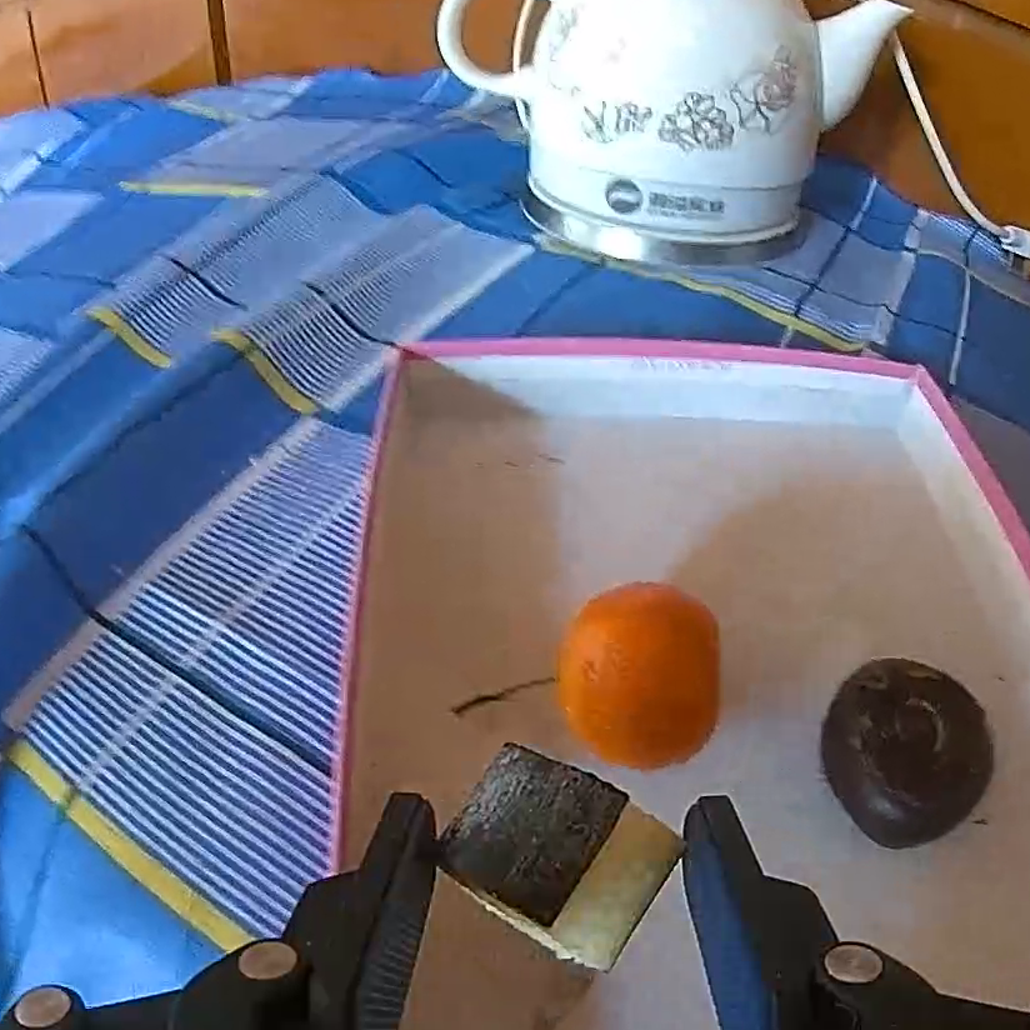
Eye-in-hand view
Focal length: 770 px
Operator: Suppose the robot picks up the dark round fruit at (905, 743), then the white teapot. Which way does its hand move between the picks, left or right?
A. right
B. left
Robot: B.
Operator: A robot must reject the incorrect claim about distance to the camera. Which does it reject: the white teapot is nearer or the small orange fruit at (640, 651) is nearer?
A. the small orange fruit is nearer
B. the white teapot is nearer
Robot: B.
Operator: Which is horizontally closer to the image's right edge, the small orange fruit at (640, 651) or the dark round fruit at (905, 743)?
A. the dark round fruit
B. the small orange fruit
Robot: A.
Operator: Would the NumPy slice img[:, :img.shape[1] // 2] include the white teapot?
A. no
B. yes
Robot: A.
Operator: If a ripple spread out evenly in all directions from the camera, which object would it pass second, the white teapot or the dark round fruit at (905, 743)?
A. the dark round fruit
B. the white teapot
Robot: B.
